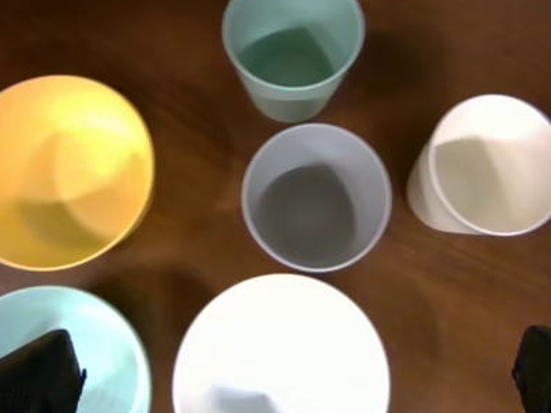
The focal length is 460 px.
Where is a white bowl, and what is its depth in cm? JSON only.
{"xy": [281, 375], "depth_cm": 29.4}
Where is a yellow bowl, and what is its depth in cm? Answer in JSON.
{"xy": [51, 160], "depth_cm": 31.5}
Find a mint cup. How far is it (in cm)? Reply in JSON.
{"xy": [293, 17], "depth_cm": 29.9}
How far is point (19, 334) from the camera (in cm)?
28.6
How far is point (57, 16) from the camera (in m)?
0.344
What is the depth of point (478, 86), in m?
0.344
